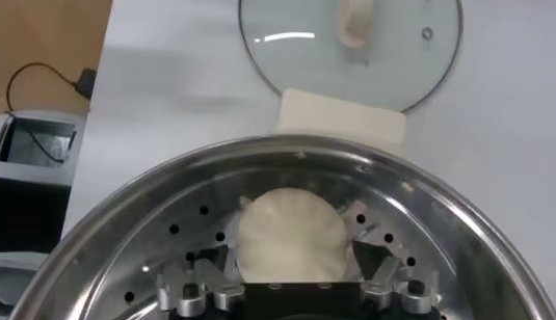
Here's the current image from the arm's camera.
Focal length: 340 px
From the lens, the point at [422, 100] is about 0.41 m away.
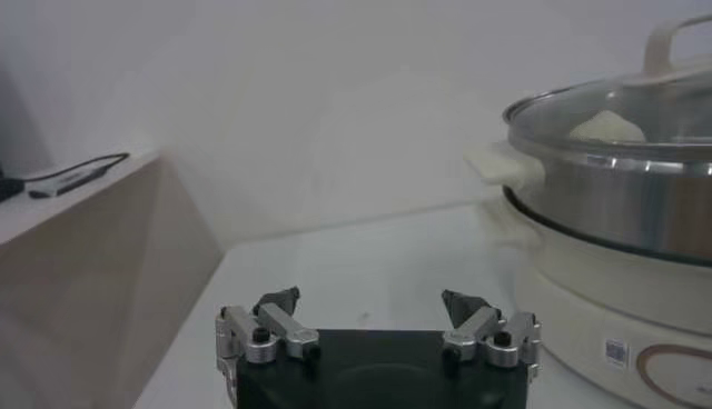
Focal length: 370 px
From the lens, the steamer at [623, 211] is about 0.23 m away.
